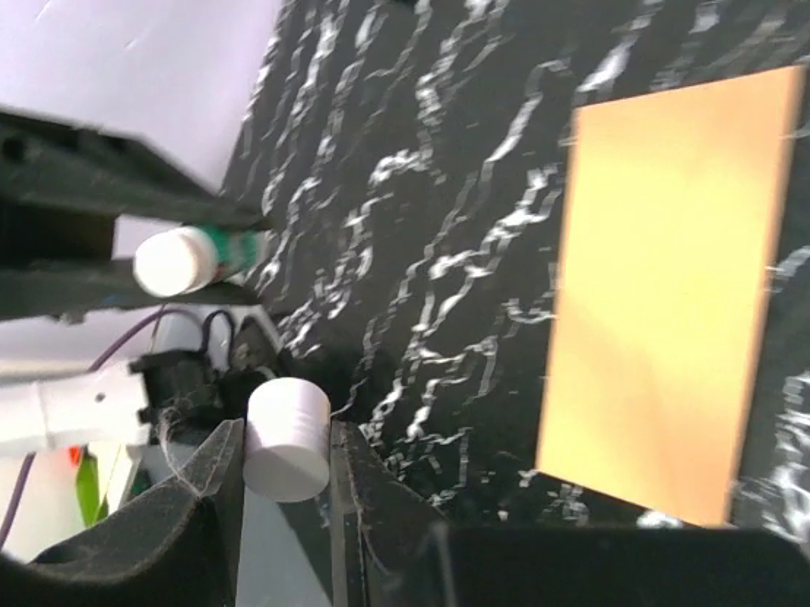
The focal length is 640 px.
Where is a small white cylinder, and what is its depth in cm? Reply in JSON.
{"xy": [290, 421], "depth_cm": 13.7}
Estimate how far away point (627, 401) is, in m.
0.35
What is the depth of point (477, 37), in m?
0.43
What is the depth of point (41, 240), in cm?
22.5
